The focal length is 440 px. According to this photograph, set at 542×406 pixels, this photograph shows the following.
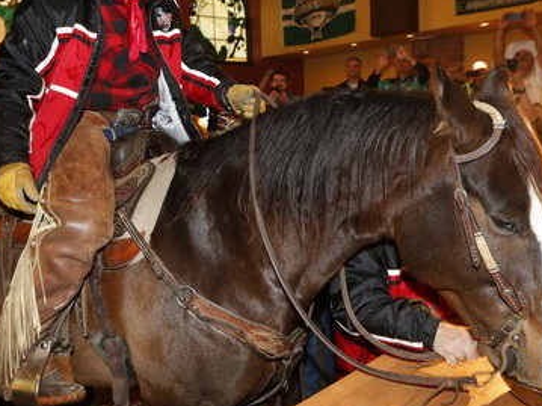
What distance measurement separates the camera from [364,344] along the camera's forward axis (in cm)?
208

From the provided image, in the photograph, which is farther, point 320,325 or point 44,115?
point 320,325

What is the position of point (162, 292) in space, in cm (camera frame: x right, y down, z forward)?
(-37, 29, 144)

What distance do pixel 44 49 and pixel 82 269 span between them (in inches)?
34.6

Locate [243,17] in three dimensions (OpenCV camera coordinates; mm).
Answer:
(-812, -5371, 12337)

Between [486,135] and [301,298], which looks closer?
[486,135]

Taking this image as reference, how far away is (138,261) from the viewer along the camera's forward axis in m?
1.48

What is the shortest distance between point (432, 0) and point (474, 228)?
31.6ft

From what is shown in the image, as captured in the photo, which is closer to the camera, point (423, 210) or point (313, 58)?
point (423, 210)

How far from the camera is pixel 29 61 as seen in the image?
1556mm

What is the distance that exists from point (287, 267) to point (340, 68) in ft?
38.8

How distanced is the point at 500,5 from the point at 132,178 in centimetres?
904

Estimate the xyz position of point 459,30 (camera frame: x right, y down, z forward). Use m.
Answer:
(3.97, -3.70, 9.73)

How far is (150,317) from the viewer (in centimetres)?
145

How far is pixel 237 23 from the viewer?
12.2 meters

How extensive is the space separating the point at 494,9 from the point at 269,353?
918cm

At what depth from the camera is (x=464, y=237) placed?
1216 millimetres

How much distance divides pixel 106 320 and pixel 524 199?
1323mm

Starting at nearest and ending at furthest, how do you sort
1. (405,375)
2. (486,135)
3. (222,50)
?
(486,135) → (405,375) → (222,50)

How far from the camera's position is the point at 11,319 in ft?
4.73

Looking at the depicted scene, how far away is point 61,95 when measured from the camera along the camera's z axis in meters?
1.65

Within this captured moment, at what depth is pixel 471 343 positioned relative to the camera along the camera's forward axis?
5.22 feet

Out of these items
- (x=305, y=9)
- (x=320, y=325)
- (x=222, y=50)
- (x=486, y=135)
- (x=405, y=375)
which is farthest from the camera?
(x=222, y=50)
